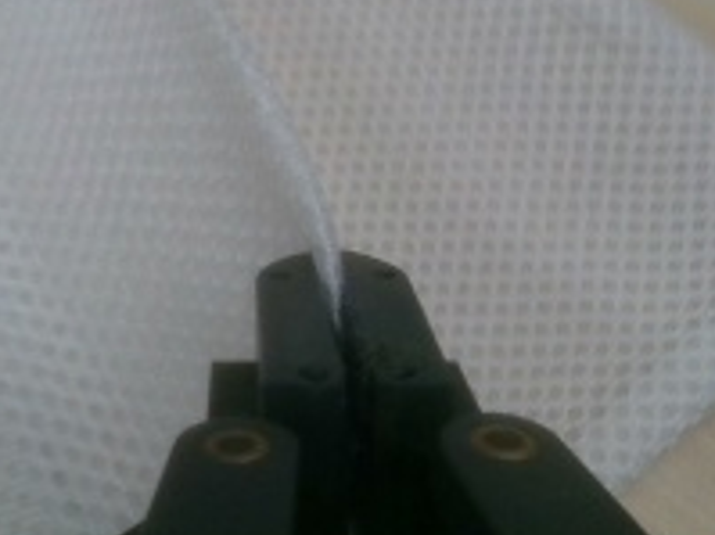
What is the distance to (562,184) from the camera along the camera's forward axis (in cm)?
15.4

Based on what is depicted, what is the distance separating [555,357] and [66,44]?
0.331 ft

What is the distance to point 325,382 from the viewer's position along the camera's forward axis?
0.259 feet

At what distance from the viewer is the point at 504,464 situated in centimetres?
6.9

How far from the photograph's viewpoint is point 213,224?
0.122 m

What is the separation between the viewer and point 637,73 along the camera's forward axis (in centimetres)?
16.2

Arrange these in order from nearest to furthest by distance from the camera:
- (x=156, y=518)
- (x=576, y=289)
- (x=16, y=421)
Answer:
1. (x=156, y=518)
2. (x=16, y=421)
3. (x=576, y=289)

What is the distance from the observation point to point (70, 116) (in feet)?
0.435

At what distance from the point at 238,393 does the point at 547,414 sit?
59mm

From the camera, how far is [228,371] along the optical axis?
8.7 cm

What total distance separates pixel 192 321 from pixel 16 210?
36mm

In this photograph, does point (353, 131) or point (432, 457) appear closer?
point (432, 457)

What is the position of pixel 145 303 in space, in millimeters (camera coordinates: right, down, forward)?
(-33, 6, 119)

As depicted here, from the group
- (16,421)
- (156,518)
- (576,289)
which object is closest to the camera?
(156,518)

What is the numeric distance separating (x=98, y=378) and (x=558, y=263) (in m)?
0.079

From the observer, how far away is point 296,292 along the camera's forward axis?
96 millimetres

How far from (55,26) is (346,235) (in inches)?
2.63

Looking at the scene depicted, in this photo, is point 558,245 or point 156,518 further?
point 558,245

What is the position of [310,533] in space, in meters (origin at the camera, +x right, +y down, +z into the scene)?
(-0.005, 0.027, 0.079)

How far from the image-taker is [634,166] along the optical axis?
15.8cm

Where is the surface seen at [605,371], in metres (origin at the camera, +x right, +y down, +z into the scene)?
(0.038, 0.016, 0.127)

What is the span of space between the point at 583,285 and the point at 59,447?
88 millimetres

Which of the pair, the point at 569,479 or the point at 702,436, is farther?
the point at 702,436
